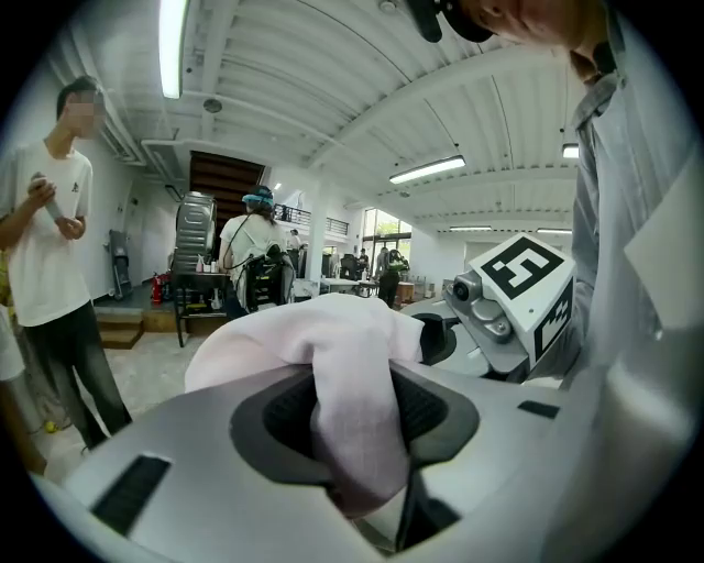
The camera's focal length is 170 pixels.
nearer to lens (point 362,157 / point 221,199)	Point 362,157
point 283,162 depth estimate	2.23 meters
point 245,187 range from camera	2.64 meters
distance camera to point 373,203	3.79 meters
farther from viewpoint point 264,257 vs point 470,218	Point 470,218
